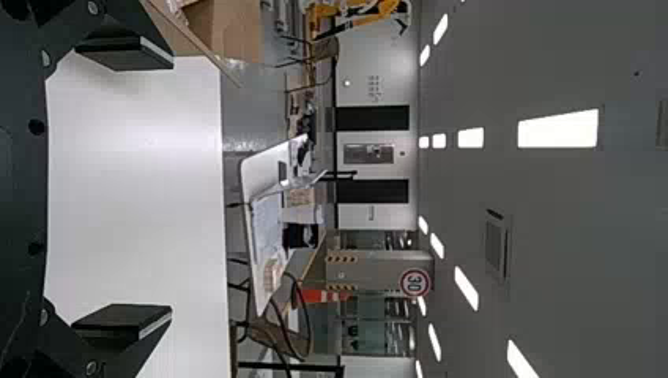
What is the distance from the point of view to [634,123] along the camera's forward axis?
2.056m

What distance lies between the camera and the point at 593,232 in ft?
8.003

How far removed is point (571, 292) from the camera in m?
2.719

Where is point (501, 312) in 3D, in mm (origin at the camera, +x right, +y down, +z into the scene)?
(2045, 1529, 4138)

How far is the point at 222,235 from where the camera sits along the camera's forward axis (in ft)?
2.352

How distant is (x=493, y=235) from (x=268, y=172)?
3704 millimetres

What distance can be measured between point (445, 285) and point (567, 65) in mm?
5379

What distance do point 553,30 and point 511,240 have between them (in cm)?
218.3

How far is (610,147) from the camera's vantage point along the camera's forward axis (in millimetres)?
2252

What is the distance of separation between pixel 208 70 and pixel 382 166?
380.03 inches

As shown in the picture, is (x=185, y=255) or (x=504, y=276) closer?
(x=185, y=255)

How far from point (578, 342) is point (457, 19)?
5469mm

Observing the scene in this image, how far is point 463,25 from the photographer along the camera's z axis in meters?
5.720

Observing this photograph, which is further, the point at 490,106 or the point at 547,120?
the point at 490,106

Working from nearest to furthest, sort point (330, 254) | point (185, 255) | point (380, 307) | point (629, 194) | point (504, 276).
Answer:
point (185, 255) → point (629, 194) → point (504, 276) → point (330, 254) → point (380, 307)

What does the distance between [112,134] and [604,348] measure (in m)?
3.111

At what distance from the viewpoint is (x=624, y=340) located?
2.152 m

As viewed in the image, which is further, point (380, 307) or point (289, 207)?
point (380, 307)

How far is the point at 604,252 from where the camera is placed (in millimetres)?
2329

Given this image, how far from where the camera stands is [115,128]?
43.3 cm

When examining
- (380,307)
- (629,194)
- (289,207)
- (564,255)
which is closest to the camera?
(289,207)

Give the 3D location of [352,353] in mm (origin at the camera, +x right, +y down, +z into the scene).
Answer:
(650, 6090, 12447)

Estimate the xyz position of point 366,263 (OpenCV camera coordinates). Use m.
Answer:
(0.792, 1.891, 8.471)
